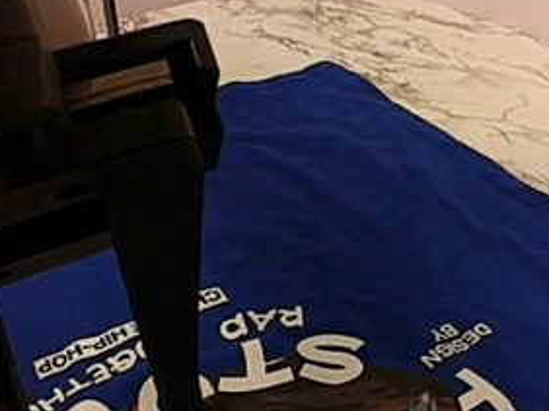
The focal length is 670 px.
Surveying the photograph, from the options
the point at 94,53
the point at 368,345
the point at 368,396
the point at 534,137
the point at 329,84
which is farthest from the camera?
the point at 329,84

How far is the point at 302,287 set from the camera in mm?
305

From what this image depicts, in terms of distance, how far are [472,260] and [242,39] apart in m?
0.395

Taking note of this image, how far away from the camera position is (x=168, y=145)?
12.5cm

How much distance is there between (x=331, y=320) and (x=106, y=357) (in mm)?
99

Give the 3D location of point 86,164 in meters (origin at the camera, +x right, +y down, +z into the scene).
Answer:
(-0.035, -0.008, 0.121)

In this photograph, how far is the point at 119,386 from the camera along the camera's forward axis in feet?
0.854

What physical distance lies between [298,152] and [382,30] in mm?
279

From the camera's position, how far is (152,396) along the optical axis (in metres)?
0.254

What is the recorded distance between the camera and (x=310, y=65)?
0.558m

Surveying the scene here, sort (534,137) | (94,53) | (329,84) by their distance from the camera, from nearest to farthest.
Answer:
(94,53) < (534,137) < (329,84)

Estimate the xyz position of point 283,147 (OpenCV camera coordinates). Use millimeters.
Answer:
(5, -37, 420)

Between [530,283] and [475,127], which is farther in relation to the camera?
[475,127]

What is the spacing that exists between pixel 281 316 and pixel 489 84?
12.10 inches

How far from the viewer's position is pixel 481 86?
50.3 cm

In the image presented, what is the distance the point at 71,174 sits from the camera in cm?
12.1

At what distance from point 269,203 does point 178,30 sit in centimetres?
23.1

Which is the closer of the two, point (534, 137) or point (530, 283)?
point (530, 283)

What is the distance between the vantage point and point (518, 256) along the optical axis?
308 millimetres

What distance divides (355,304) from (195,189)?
0.582 feet

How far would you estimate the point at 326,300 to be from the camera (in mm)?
295

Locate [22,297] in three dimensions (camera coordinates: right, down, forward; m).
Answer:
(-0.127, 0.044, 0.317)

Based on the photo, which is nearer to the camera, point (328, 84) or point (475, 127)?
point (475, 127)
